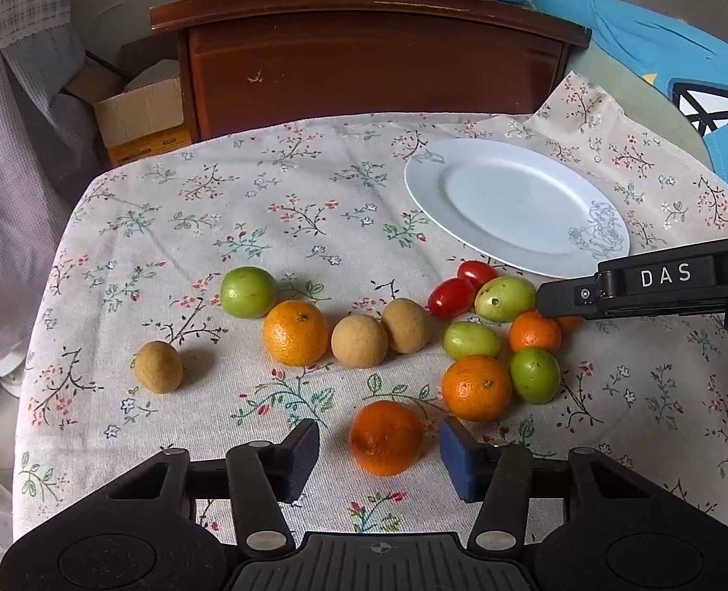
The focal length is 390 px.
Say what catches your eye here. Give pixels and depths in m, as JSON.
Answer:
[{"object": "dark orange mandarin", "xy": [387, 437], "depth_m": 0.149}, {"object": "round green fruit", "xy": [248, 291], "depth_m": 0.205}, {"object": "dark wooden cabinet", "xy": [371, 65], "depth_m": 0.362}]

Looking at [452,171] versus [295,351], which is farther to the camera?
[452,171]

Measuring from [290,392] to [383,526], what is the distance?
7.9cm

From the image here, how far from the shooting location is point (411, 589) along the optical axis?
0.045m

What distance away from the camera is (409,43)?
0.350 m

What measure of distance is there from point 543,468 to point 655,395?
0.172 m

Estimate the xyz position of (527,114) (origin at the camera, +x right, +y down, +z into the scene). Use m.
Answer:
(0.212, -0.247, 0.450)

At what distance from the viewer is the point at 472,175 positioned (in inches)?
13.38

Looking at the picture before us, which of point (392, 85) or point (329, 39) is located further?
point (392, 85)

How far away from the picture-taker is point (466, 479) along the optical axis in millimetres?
97

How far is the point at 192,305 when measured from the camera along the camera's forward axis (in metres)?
0.225

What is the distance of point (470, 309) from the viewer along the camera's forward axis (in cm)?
22.8

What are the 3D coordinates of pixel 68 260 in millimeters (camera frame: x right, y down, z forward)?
(-236, -34, 247)

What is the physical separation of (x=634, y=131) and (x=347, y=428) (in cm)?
41.1

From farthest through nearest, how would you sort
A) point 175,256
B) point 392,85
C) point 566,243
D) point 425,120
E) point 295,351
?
1. point 425,120
2. point 392,85
3. point 566,243
4. point 175,256
5. point 295,351

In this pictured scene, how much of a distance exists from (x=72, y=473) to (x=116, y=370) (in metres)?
0.066

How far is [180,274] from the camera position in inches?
9.57

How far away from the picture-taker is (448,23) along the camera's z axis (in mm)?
338
